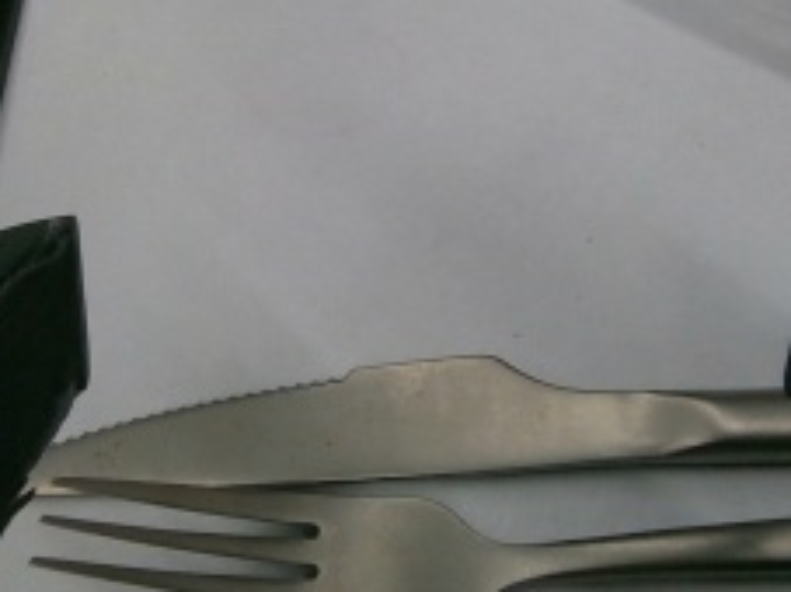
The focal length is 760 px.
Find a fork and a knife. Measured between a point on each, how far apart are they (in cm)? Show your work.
Fork: at (392, 551), depth ~ 11.4 cm
Knife: at (454, 416), depth ~ 12.7 cm
Offset across the image ~ 2.0 cm
Depth offset = 12.7 - 11.4 = 1.3 cm
Total distance = sqrt(offset across the image**2 + depth offset**2) = sqrt(2.0**2 + 1.3**2) = 2.4 cm
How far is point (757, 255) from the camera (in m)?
0.140
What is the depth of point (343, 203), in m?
0.161
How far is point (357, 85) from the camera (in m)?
0.183
